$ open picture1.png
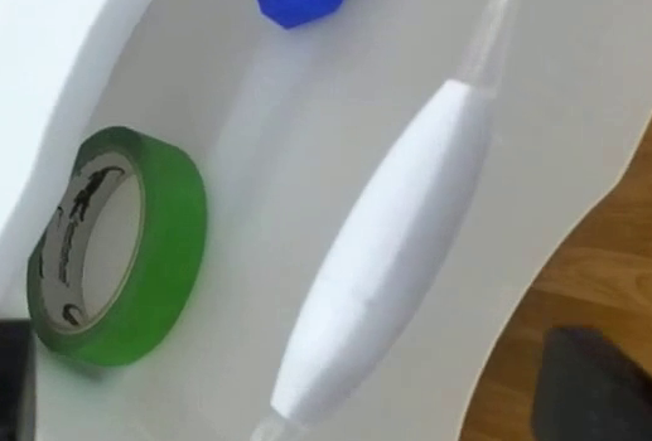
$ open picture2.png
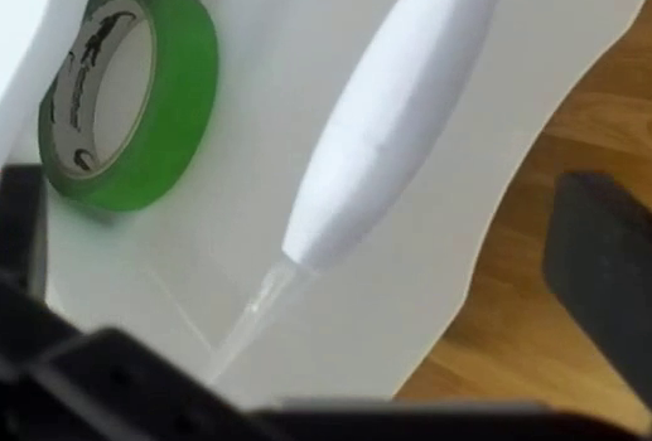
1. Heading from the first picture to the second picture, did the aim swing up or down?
down
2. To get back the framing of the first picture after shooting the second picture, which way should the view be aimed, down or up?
up
